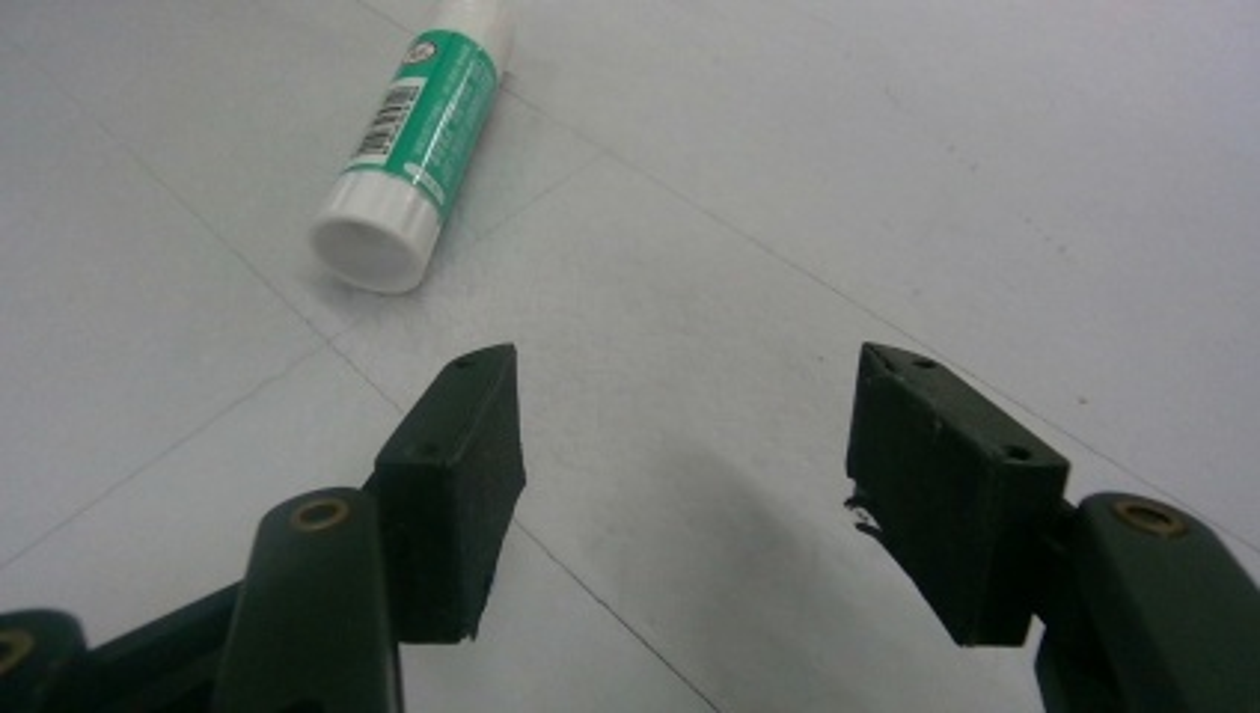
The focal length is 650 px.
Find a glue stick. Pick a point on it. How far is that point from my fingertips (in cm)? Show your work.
Where the fingertips would meet: at (679, 405), depth ~ 11.2 cm
Glue stick: at (381, 215), depth ~ 13.5 cm
Forward = object depth - fingertip depth = 13.5 - 11.2 = 2.3 cm
Right of the fingertips ~ -6.0 cm
Down from the fingertips ~ -3.8 cm
Total distance = sqrt(forward**2 + right**2 + down**2) = sqrt(2.3**2 + (-6.0)**2 + (-3.8)**2) = 7.5 cm
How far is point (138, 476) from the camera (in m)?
0.125
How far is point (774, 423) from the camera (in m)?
0.139
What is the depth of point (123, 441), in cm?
12.9
